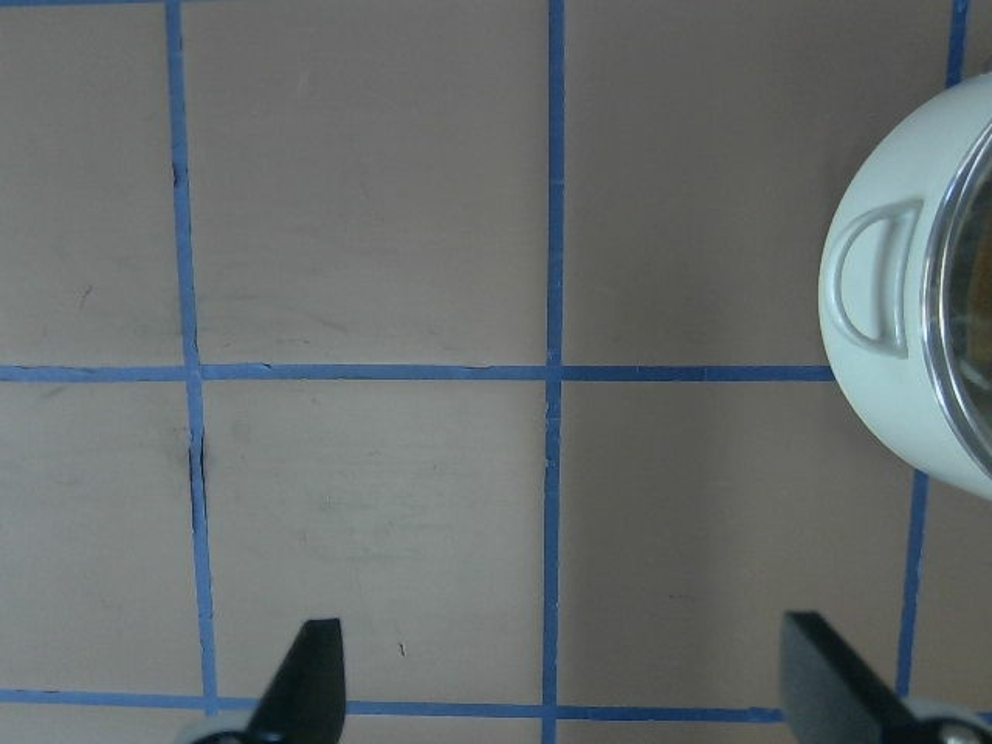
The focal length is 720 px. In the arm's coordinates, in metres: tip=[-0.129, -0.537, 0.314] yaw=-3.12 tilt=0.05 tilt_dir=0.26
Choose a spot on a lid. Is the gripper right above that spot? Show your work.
Lid: at (958, 256)
Where the gripper would land: (543, 406)
Error right in the image ≈ 0.184 m
Error up in the image ≈ 0.089 m
Image right, in the arm's axes = (cos(yaw), sin(yaw)) = (cos(-3.12), sin(-3.12)) = (-1.000, -0.022)
Image up, in the arm's axes = (-sin(yaw), cos(yaw)) = (0.022, -1.000)
Move = error right * image right + error up * image up = 0.184 * (-1.000, -0.022) + 0.089 * (0.022, -1.000) = (-0.182, -0.093) m
New position = tip + move = (-0.129, -0.537) + (-0.182, -0.093) = (-0.311, -0.630) m
Length of the move = sqrt((-0.182)^2 + (-0.093)^2) = 0.204 m
Lined up (within 0.02 m)? 0.204 >= 0.02, so no
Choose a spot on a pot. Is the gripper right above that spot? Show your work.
Pot: at (907, 254)
Where the gripper would land: (543, 406)
Error right in the image ≈ 0.167 m
Error up in the image ≈ 0.090 m
Image right, in the arm's axes = (cos(yaw), sin(yaw)) = (cos(-3.12), sin(-3.12)) = (-1.000, -0.022)
Image up, in the arm's axes = (-sin(yaw), cos(yaw)) = (0.022, -1.000)
Move = error right * image right + error up * image up = 0.167 * (-1.000, -0.022) + 0.090 * (0.022, -1.000) = (-0.165, -0.094) m
New position = tip + move = (-0.129, -0.537) + (-0.165, -0.094) = (-0.294, -0.631) m
Length of the move = sqrt((-0.165)^2 + (-0.094)^2) = 0.190 m
Lined up (within 0.02 m)? 0.190 >= 0.02, so no
